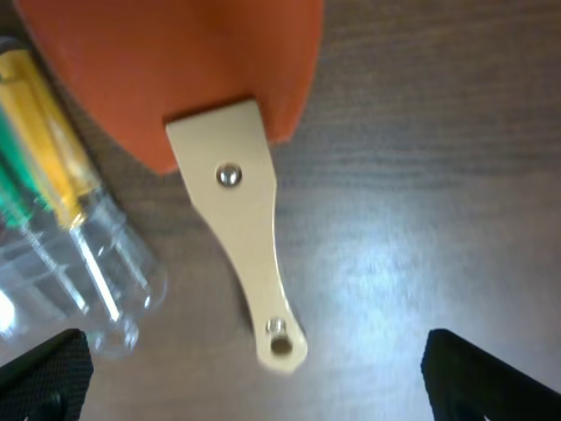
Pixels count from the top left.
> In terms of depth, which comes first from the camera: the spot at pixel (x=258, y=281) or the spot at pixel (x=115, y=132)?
The spot at pixel (x=115, y=132).
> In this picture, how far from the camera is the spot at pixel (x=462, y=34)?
151mm.
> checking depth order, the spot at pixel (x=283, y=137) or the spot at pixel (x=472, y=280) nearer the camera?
The spot at pixel (x=283, y=137).
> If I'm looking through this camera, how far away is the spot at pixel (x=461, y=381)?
81mm.
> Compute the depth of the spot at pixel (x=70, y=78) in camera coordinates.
125mm.
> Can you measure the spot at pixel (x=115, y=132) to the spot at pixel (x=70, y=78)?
23mm.
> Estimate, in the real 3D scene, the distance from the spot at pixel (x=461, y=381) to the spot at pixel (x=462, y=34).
130mm.
